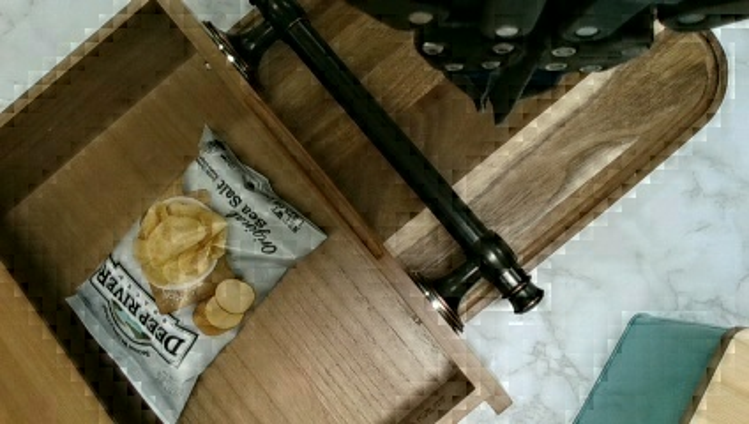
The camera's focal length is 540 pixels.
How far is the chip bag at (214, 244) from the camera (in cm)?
39.0
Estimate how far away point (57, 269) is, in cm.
43.9
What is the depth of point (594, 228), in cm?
43.9
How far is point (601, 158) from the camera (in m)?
0.432
